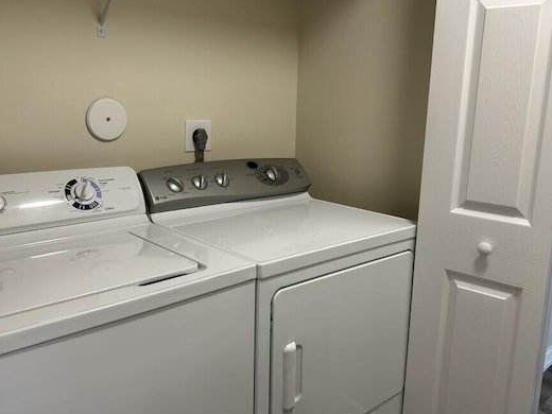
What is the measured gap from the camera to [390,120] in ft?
6.11

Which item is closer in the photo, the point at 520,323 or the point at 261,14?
the point at 520,323

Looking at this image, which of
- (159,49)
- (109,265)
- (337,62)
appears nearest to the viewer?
(109,265)

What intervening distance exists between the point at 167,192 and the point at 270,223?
0.34m

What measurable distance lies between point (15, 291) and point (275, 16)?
1.51 meters

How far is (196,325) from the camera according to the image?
1063mm

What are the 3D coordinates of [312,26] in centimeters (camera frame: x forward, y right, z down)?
(207, 16, -77)

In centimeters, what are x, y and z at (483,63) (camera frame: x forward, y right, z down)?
(139, 59, -41)

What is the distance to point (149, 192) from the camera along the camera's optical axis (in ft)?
4.97

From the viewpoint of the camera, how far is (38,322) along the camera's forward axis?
2.78 feet

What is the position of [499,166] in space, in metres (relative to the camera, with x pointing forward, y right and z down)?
(1.41, 0.64, -0.12)

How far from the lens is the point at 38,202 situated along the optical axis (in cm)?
130

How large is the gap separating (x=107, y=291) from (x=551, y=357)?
248 centimetres

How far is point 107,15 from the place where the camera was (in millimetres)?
1529

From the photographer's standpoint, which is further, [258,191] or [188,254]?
[258,191]

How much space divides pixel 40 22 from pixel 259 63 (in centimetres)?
84

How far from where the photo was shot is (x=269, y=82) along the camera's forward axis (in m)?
2.05

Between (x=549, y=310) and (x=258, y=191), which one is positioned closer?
(x=549, y=310)

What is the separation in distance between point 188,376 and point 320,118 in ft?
4.37

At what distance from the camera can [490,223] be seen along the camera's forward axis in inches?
57.1

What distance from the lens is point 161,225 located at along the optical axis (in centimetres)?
148

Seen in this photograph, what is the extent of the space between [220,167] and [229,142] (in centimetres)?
25

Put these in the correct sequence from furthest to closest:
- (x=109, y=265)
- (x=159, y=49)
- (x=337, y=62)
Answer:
(x=337, y=62)
(x=159, y=49)
(x=109, y=265)
